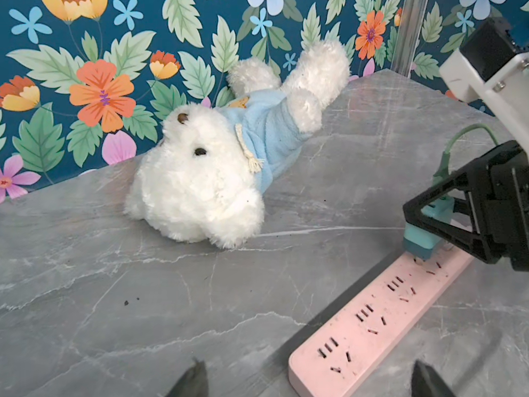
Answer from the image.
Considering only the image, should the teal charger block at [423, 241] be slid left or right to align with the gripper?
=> left
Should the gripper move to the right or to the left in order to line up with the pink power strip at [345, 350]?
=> right
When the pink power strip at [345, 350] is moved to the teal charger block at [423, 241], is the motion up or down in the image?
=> up
